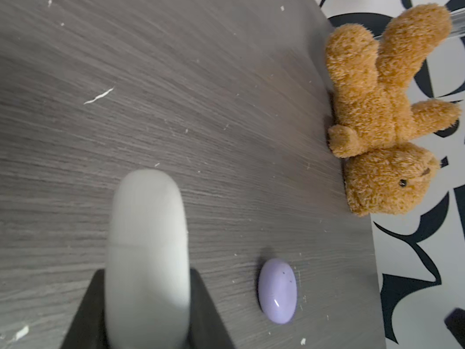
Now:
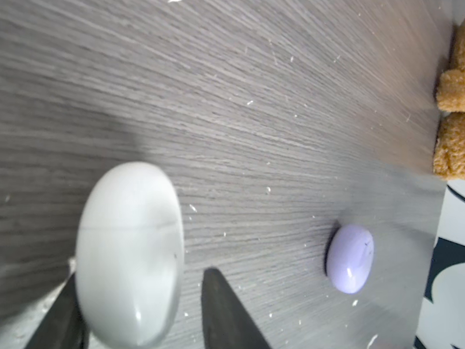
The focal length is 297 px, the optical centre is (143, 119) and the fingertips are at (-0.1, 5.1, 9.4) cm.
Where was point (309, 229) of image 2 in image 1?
[234, 266]
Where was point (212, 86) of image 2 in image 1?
[124, 155]
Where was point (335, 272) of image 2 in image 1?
[266, 305]
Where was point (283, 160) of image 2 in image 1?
[195, 207]
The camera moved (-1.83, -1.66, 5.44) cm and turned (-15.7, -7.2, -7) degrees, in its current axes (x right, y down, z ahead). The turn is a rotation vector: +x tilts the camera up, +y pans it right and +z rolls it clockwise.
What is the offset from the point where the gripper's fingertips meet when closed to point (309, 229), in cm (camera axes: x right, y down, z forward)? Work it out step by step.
Match in image 1: (234, 266)
Lens distortion: small
Corrected for the turn = (234, 266) rotated by (15.7, 7.2, 7) degrees = (253, 190)
Parallax in x = 253 - 309 = -56 px
Pixels from centre = 253 - 143 = 110 px
Depth = (focal length × move right - pixels from centre × move ahead) / parallax = (297 × (-1.83) - 110 × 5.44) / (-56) = (-543.51 - 598.4) / (-56) = -1141.91 / (-56) = 20.4 cm
Right of the camera ≈ 11.4 cm
Down from the camera ≈ 7.1 cm
Offset = (right, down, depth) - fingertips = (11.4, 7.1, 20.4) - (-0.1, 5.1, 9.4) = (11.5, 2.0, 11.0) cm
Between the fingers? no
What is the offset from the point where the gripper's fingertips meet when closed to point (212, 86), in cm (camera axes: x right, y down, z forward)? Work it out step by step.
Match in image 1: (124, 155)
Lens distortion: small
Corrected for the turn = (124, 155) rotated by (15.7, 7.2, 7) degrees = (162, 73)
Parallax in x = 162 - 212 = -50 px
Pixels from centre = 162 - 143 = 19 px
Depth = (focal length × move right - pixels from centre × move ahead) / parallax = (297 × (-1.83) - 19 × 5.44) / (-50) = (-543.51 - 103.36) / (-50) = -646.87 / (-50) = 12.9 cm
Right of the camera = (x - centre x) × depth / focal length = (212 - 143) × 12.9 / 297 = 3.0 cm
Down from the camera = (y - centre y) × depth / focal length = (86 - 119) × 12.9 / 297 = -1.4 cm
Offset = (right, down, depth) - fingertips = (3.0, -1.4, 12.9) - (-0.1, 5.1, 9.4) = (3.1, -6.5, 3.5) cm
Between the fingers? no
